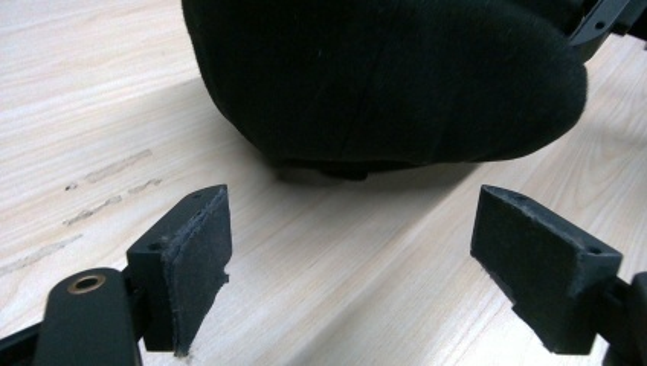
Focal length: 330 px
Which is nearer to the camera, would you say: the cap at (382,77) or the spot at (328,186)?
The cap at (382,77)

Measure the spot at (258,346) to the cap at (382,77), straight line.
5.0 inches

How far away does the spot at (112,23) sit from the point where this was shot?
12.2 inches

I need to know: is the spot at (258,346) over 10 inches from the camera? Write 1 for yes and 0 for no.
0

